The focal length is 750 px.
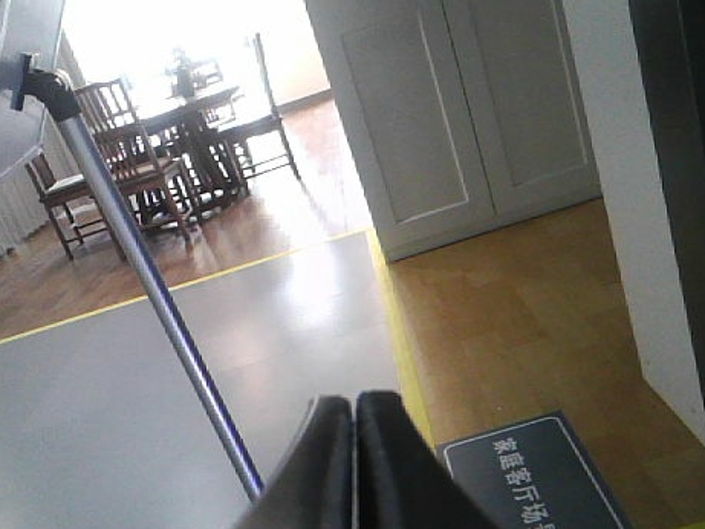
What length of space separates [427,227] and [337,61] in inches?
27.77

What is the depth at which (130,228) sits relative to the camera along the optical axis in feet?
2.753

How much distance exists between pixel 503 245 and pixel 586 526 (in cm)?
143.8

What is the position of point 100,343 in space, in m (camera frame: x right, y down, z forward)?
(-1.057, 0.330, 3.168)

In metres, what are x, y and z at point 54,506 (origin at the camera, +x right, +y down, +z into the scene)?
(-0.814, 0.661, 2.077)

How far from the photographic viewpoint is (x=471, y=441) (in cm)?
173.8

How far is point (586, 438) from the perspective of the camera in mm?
1613

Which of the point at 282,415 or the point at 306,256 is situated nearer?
the point at 282,415

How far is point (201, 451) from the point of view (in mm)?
2075

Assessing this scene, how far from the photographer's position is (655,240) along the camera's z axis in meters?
1.387

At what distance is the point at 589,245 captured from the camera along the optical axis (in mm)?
2475

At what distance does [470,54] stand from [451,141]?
0.316 metres

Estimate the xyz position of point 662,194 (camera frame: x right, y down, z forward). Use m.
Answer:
(0.520, -0.117, 1.277)

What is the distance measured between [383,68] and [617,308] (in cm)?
120.0

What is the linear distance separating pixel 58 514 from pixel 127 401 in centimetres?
55.0

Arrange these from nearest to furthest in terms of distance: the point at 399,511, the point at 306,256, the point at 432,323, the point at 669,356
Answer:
1. the point at 399,511
2. the point at 669,356
3. the point at 432,323
4. the point at 306,256

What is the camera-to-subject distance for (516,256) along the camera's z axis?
2596mm

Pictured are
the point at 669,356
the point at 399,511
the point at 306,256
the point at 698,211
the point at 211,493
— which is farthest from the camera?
the point at 306,256

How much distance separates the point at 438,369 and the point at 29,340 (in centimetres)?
230.0

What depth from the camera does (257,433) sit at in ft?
6.814

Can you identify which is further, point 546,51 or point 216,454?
point 546,51

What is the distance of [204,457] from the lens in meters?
2.034

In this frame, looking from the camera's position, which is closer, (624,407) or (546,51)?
(624,407)
